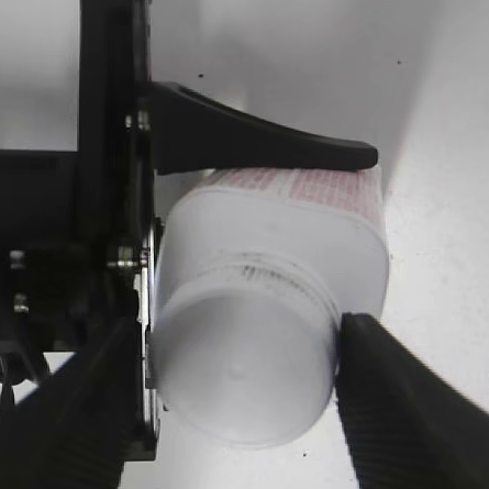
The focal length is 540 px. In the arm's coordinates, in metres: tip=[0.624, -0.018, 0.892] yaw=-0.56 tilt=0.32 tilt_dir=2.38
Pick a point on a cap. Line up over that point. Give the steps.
Cap: at (243, 368)
Going straight down, the gripper lands at: (237, 356)
Offset right in the picture ≈ 0.004 m
Offset up in the picture ≈ 0.003 m
Picture right, in the arm's axes = (cos(yaw), sin(yaw)) = (cos(-0.56), sin(-0.56)) = (0.847, -0.531)
Picture up, in the arm's axes = (-sin(yaw), cos(yaw)) = (0.531, 0.847)
Move = offset right × picture right + offset up × picture up = 0.004 × (0.847, -0.531) + 0.003 × (0.531, 0.847) = (0.005, 0.000) m
Target = tip + move = (0.624, -0.018) + (0.005, 0.000) = (0.629, -0.018) m
Distance to move = √(0.005² + 0.000²) = 0.005 m
Lined up already (within 0.02 m)? 0.005 < 0.02, so yes
